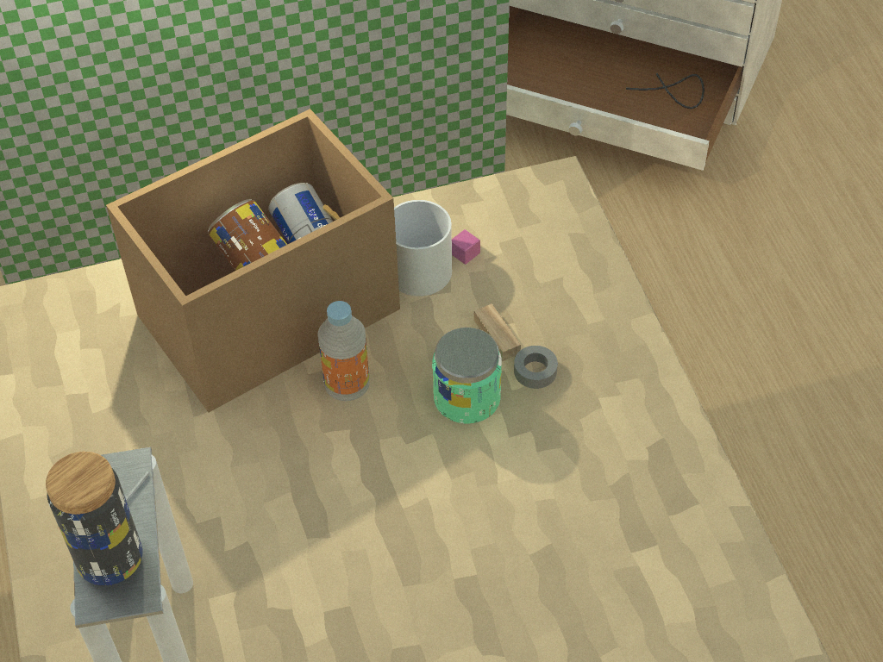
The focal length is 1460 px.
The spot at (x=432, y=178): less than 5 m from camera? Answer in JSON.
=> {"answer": true}
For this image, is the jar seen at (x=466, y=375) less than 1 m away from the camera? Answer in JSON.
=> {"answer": false}
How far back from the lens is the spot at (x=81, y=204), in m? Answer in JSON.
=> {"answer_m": 2.44}
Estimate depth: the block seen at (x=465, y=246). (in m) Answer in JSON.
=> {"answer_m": 2.03}
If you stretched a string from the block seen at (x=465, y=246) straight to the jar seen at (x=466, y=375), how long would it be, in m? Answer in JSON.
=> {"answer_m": 0.28}
